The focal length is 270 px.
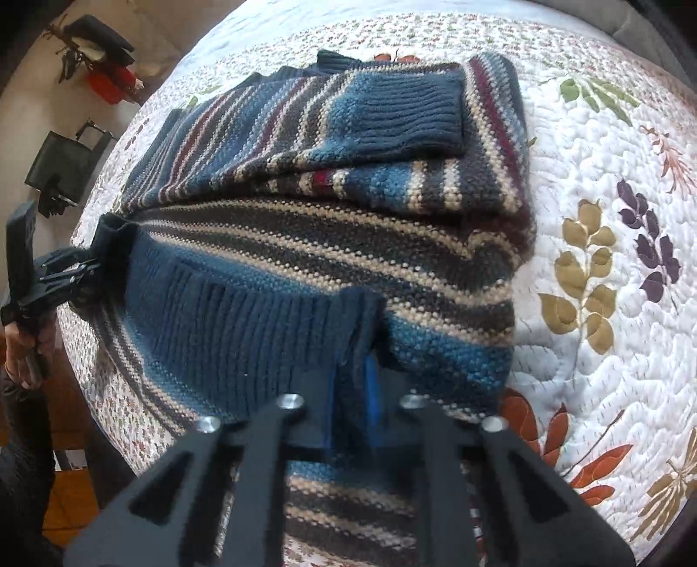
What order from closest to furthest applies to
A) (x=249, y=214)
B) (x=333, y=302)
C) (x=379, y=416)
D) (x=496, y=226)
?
1. (x=379, y=416)
2. (x=496, y=226)
3. (x=333, y=302)
4. (x=249, y=214)

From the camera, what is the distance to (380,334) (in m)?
0.13

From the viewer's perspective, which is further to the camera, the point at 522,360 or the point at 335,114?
the point at 335,114

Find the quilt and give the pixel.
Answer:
[610,218]

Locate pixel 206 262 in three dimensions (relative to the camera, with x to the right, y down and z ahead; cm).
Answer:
(-11.0, -1.9, 18.5)

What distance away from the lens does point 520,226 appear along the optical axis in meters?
0.10

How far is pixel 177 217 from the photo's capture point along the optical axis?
219mm

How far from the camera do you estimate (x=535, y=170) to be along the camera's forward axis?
5.29 inches

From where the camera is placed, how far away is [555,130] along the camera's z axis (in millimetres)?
133

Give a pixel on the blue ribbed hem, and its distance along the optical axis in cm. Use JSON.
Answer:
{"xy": [244, 332], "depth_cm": 15.0}

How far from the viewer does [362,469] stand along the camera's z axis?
0.11 meters

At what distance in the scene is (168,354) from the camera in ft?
0.55

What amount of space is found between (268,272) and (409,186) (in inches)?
3.86

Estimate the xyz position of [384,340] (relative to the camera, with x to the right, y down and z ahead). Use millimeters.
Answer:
(16, 26, 128)

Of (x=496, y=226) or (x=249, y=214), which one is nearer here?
(x=496, y=226)

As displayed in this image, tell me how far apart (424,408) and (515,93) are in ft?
0.68

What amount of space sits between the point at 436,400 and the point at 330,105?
20.1 centimetres

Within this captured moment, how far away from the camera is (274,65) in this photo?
0.951 ft

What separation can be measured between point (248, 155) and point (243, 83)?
0.697 feet
